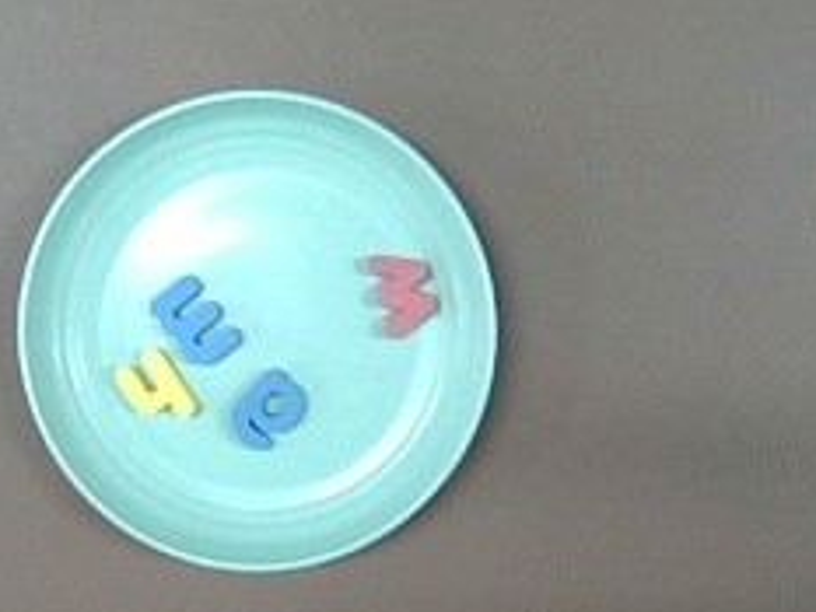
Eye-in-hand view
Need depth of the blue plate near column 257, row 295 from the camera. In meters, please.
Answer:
0.58
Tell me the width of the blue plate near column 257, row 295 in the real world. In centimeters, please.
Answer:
20
